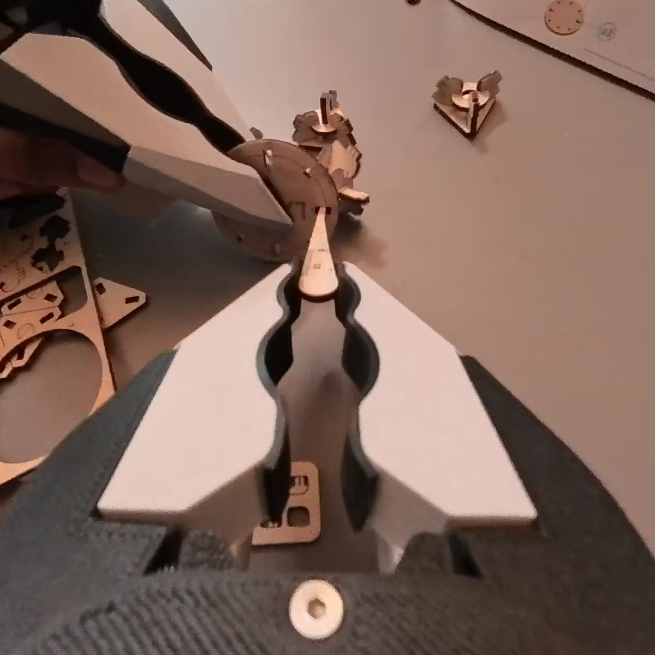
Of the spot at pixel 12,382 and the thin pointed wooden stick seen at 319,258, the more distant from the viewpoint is the spot at pixel 12,382.
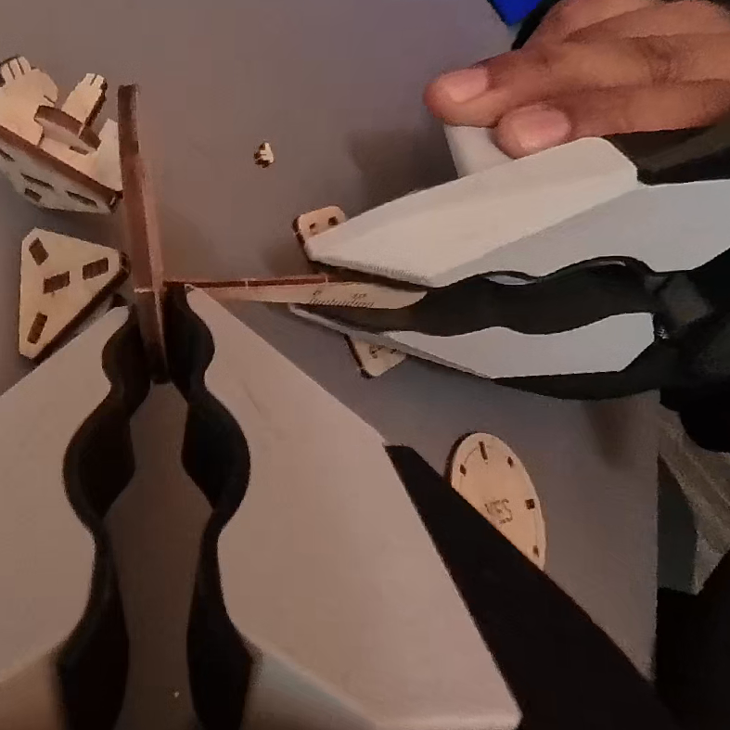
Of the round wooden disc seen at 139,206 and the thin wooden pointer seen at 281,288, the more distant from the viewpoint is the thin wooden pointer.
